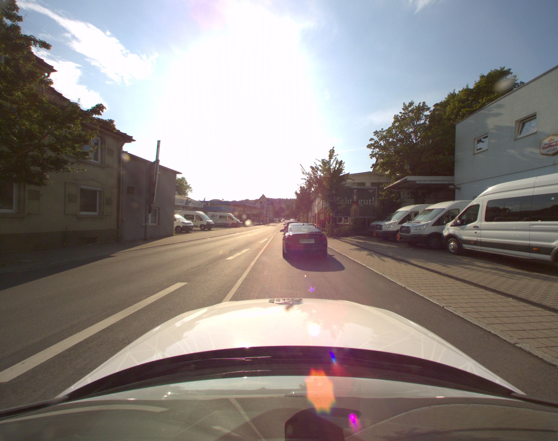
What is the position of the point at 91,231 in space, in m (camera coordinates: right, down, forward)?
(-10.49, 0.68, 11.46)

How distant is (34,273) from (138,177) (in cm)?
998

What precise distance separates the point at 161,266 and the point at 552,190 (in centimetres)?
1143

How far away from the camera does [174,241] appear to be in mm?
14601

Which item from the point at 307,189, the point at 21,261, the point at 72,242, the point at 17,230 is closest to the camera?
the point at 21,261

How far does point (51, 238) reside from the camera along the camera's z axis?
9.72m

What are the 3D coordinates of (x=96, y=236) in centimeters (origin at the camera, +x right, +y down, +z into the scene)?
(-1047, 95, 1175)

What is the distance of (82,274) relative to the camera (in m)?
5.94

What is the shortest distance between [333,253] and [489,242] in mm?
5297

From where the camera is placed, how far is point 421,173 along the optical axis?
1760 cm

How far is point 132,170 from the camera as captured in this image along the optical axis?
549 inches

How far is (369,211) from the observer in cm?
1883

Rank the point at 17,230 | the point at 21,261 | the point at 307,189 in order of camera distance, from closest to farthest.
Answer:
the point at 21,261 < the point at 17,230 < the point at 307,189

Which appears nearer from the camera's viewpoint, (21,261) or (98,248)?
(21,261)

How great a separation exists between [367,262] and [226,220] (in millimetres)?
32634

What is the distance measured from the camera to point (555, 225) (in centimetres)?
534

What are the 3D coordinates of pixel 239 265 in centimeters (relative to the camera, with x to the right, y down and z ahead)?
(-146, 152, 695)

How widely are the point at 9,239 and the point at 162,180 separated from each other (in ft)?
30.5

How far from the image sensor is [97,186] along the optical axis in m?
11.7

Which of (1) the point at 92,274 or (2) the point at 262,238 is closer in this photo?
(1) the point at 92,274

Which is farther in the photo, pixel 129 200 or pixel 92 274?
pixel 129 200

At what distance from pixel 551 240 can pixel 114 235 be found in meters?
18.8

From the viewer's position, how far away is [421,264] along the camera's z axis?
22.3ft
